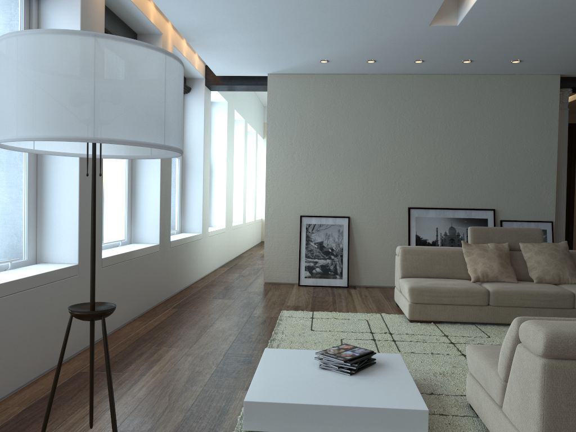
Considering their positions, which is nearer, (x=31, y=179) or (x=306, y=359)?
(x=306, y=359)

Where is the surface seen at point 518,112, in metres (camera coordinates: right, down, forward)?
(3.17, -1.43, 6.87)

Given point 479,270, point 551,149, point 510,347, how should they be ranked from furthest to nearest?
point 551,149 → point 479,270 → point 510,347

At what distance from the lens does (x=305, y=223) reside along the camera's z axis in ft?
23.2

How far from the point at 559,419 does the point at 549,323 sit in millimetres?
363

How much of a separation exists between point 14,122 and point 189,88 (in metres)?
5.91

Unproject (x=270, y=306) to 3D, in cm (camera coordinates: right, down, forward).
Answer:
(-19, 101, 560)

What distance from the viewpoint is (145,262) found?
16.8 feet

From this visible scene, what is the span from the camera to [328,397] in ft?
8.28

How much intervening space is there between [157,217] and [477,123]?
449 cm

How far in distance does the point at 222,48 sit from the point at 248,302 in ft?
9.96

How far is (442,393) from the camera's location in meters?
3.04

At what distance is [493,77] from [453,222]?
2076 millimetres

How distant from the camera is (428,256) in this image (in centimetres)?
542

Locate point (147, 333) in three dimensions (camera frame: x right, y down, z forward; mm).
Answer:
(-1227, 1025, 4361)

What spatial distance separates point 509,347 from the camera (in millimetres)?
2225

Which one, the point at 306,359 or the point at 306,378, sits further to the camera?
the point at 306,359

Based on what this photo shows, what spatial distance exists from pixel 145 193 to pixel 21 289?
8.64ft

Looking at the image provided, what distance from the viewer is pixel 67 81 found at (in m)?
1.65

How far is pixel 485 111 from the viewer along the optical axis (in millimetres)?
6898

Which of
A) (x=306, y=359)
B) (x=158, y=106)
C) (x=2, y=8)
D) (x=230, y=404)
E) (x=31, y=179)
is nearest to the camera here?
(x=158, y=106)

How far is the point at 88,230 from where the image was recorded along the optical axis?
386 cm

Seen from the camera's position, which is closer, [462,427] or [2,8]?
[462,427]
